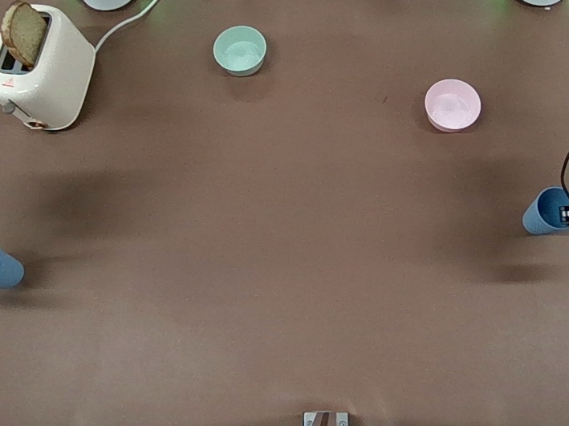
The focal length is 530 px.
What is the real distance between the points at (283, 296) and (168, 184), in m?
0.349
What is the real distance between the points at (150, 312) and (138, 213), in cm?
21.0
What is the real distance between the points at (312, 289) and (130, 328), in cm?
36.3
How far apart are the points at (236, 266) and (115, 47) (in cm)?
61.4
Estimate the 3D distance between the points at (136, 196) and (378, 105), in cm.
56.5
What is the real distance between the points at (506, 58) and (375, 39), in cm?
30.7
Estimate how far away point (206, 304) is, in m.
1.049
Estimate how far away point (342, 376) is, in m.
0.993
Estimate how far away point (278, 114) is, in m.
1.188
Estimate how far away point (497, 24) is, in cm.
126.4
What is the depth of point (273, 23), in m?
1.272
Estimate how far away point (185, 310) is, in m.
1.047
